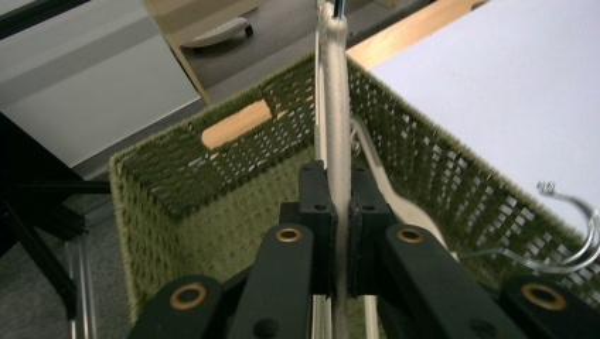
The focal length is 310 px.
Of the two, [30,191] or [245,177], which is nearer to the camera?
[245,177]

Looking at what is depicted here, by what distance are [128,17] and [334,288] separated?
4.434 ft

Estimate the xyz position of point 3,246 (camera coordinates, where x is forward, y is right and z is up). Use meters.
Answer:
(1.164, -1.131, -0.293)

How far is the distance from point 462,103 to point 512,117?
60mm

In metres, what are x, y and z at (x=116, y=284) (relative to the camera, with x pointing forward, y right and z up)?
(1.067, -0.643, -0.403)

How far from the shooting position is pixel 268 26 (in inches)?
73.44

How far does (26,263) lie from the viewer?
1204 mm

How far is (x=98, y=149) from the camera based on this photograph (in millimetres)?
1348

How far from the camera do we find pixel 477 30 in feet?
1.566

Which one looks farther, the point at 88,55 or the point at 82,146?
the point at 82,146

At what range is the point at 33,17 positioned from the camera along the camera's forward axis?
30.37 inches

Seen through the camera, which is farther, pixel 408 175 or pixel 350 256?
pixel 408 175

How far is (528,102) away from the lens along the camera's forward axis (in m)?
0.375

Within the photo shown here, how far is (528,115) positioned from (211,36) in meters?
1.691

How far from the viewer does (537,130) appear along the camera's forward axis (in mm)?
349

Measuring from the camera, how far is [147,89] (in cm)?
131.0

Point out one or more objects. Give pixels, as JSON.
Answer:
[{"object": "metal hook", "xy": [593, 230]}]

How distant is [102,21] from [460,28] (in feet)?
3.846
